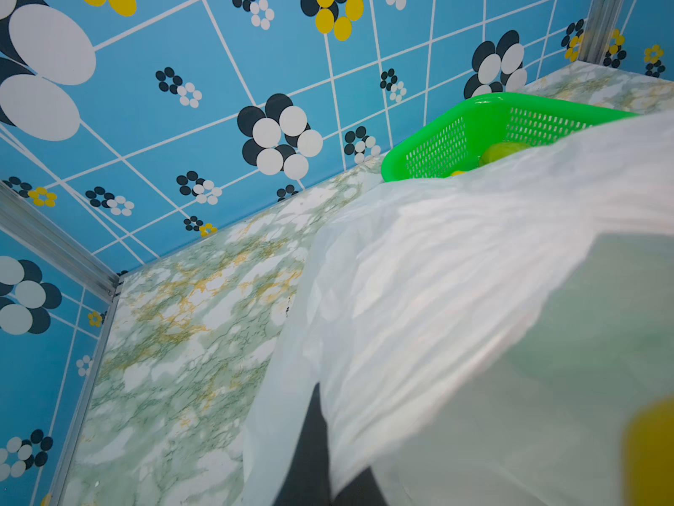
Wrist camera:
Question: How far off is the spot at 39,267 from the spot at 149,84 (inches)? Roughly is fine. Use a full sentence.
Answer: Measured in 3D, the distance from the spot at 149,84 to the spot at 39,267 is 14 inches.

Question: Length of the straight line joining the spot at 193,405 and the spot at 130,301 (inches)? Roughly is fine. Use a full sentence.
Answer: Taking depth into account, the spot at 193,405 and the spot at 130,301 are 11 inches apart.

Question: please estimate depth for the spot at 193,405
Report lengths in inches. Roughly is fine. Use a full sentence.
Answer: The photo places the spot at 193,405 at a depth of 15 inches.

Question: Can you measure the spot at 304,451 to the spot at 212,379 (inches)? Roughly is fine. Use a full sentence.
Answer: Going straight from the spot at 304,451 to the spot at 212,379 covers 15 inches.

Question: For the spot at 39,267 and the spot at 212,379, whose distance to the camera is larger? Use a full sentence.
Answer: Of the two, the spot at 39,267 and the spot at 212,379, the farther is the spot at 39,267.

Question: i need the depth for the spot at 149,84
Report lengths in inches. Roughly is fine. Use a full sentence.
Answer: Relative to the camera, the spot at 149,84 sits at a depth of 17 inches.

